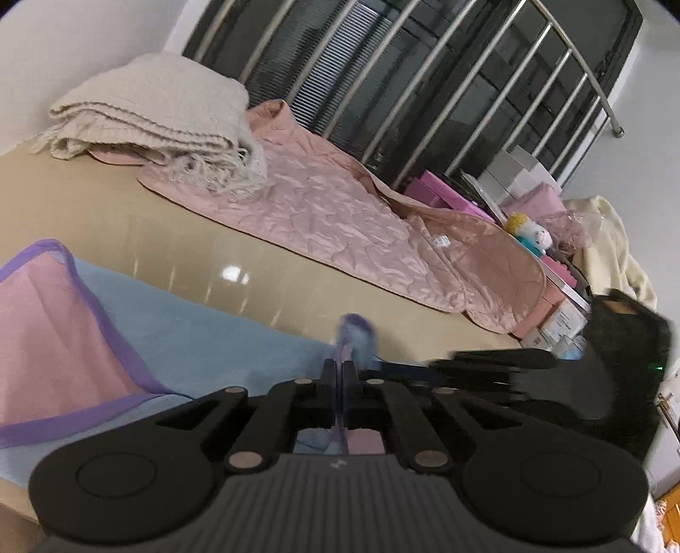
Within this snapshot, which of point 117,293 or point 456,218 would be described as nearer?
point 117,293

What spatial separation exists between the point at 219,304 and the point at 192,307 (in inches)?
1.09

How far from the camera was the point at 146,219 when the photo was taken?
26.8cm

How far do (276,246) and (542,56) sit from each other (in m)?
1.104

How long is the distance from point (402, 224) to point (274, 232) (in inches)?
15.65

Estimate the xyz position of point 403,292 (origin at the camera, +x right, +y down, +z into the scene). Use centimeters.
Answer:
(8.8, 0.5, 42.5)

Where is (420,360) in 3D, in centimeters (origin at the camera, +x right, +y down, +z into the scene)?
(8.7, 7.7, 32.6)

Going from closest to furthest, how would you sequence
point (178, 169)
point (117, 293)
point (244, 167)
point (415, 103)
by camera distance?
1. point (117, 293)
2. point (178, 169)
3. point (244, 167)
4. point (415, 103)

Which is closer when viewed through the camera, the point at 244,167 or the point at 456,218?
the point at 244,167

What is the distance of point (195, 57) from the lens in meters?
0.560

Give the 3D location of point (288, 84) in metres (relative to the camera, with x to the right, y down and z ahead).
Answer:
(-0.129, -0.520, 0.685)

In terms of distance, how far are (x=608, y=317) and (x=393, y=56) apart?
856 millimetres

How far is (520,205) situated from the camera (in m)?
0.732

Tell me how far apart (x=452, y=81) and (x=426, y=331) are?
2.594 ft

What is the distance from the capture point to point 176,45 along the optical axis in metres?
0.577

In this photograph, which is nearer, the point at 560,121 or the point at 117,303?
the point at 117,303

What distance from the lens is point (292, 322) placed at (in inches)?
10.64

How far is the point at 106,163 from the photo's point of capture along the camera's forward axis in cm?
29.7

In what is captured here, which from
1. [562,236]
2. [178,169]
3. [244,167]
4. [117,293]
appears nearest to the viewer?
[117,293]

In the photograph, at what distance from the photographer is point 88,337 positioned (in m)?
0.151

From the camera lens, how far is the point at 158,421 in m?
0.069

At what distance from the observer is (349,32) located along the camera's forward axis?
24.86 inches

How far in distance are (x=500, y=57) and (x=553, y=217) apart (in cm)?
57.0
